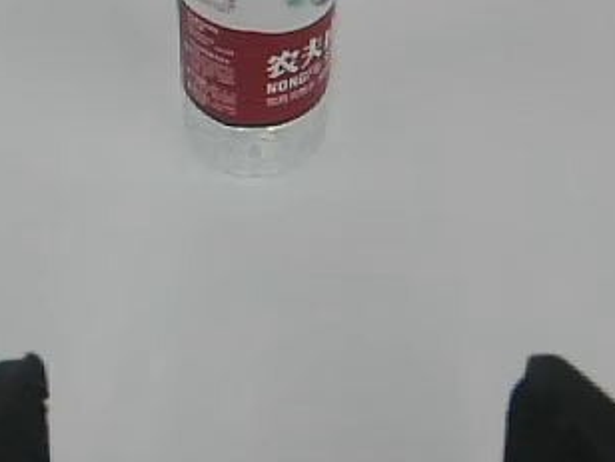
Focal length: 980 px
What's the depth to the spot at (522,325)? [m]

0.386 metres

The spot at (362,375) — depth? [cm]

37.0 centimetres

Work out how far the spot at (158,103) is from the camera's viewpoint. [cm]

44.2 centimetres

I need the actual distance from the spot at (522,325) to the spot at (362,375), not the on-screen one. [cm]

6.7 centimetres

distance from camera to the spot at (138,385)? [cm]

36.2 centimetres

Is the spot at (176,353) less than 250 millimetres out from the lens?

no

